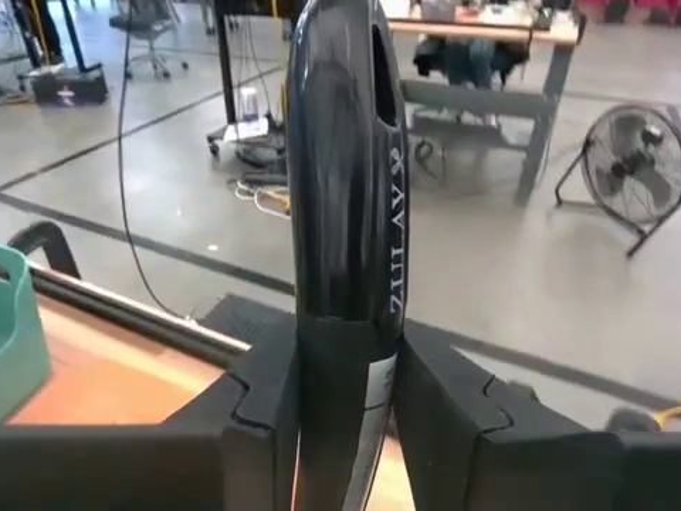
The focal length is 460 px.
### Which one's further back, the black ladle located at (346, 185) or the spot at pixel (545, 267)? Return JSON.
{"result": "spot at pixel (545, 267)"}

